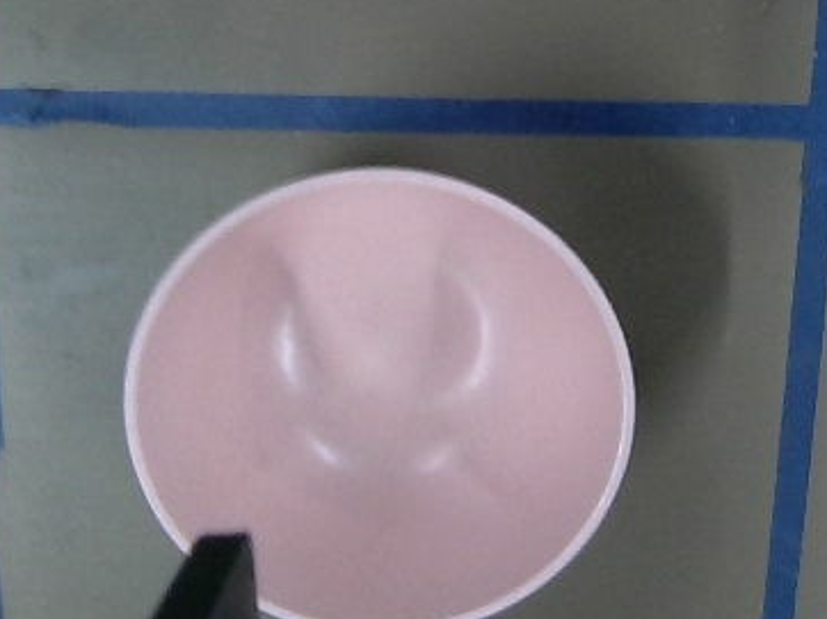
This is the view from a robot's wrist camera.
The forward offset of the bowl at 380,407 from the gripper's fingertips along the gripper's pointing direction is 14.3 cm.
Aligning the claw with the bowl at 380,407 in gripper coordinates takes 4.6 cm left and 2.6 cm down.
